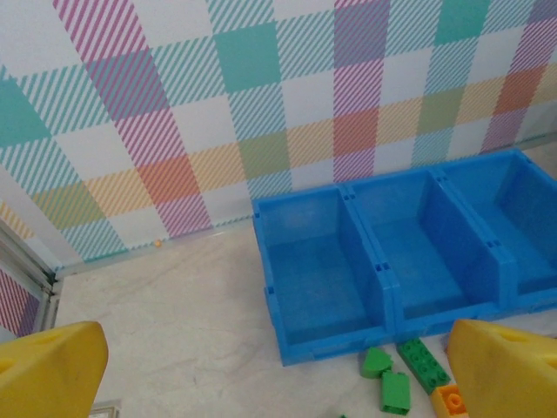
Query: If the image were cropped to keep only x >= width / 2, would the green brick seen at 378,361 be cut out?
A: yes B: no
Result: B
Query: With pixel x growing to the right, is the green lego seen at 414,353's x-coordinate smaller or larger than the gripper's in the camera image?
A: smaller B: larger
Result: B
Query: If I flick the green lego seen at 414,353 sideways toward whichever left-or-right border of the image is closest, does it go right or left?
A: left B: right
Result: B
